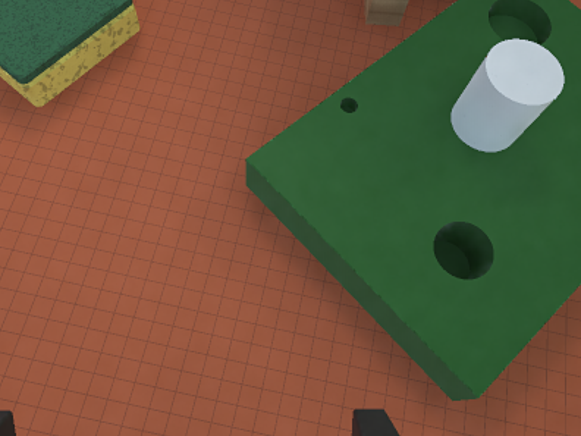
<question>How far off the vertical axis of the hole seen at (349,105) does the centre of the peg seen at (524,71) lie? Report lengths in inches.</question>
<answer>Approx. 2.5 in.</answer>
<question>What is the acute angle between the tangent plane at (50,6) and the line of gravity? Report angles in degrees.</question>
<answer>Approx. 90 deg.</answer>
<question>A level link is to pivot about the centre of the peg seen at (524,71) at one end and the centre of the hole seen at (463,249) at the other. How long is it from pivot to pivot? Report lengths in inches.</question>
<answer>Approx. 2.6 in.</answer>
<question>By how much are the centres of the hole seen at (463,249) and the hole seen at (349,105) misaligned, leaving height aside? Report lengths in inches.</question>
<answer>Approx. 3.3 in.</answer>
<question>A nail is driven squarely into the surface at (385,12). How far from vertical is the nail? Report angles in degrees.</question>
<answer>Approx. 90 deg.</answer>
